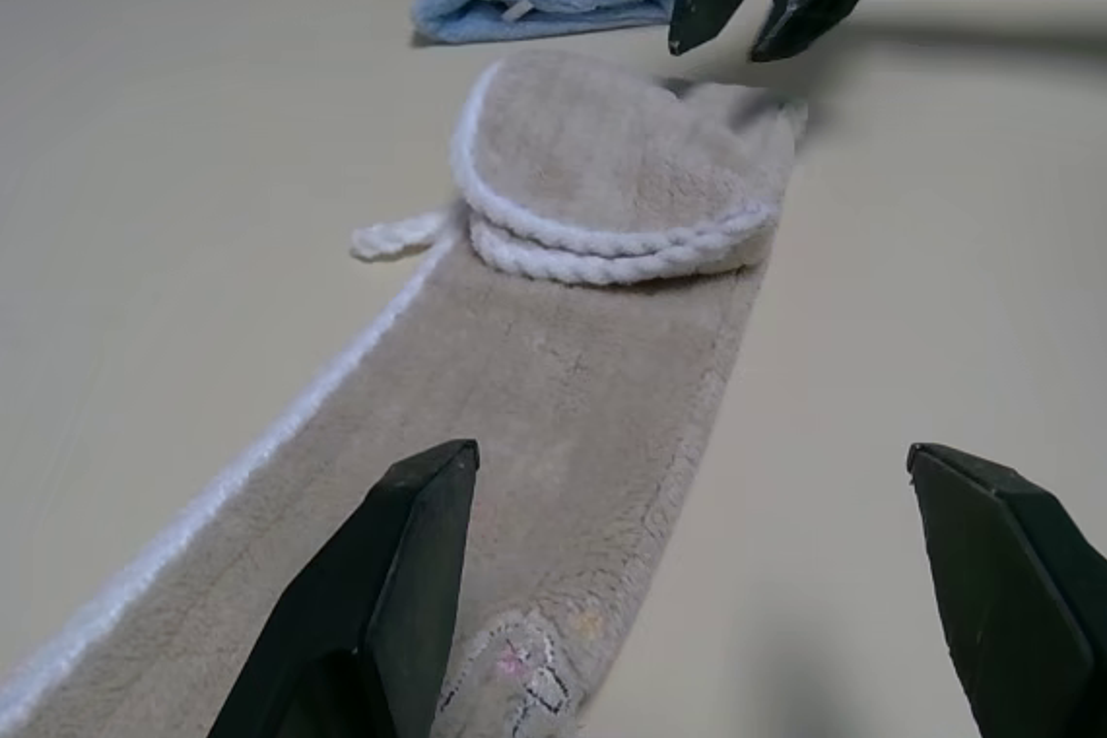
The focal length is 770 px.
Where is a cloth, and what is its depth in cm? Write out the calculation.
Location: (597, 177)
Opposite edges: (454, 146), (778, 210)
Apparent span = sqrt((778 - 454)^2 + (210 - 146)^2) = 330 px
Actual span: about 12.4 cm
Distance from the camera = focal length * actual span / apparent span = 770 * 12.4 / 330 = 28.9 cm
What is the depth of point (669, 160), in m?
0.31
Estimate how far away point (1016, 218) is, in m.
0.29
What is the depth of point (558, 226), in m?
0.27
